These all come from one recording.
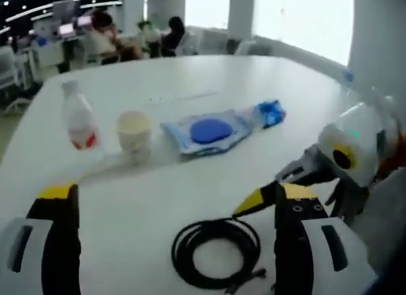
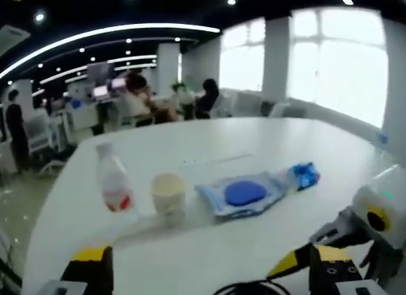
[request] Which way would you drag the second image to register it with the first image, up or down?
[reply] up
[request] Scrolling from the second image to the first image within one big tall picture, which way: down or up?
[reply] down
